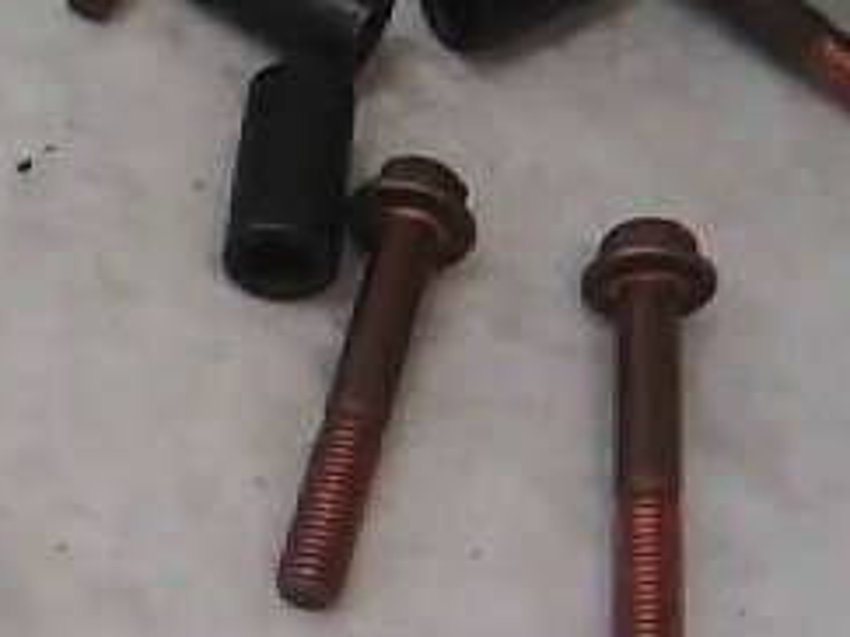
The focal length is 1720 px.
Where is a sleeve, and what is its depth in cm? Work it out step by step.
Pixel: (295, 173)
Edges: (276, 300), (307, 61)
Span in the image = √((307 - 276)² + (300 - 61)²) = 241 px
Actual span ≈ 3.9 cm
Depth = focal length × actual span / span in the image = 1720 × 3.9 / 241 = 27.8 cm
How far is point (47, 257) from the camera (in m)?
0.257
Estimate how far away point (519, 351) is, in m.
0.263
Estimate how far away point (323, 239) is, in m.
0.254
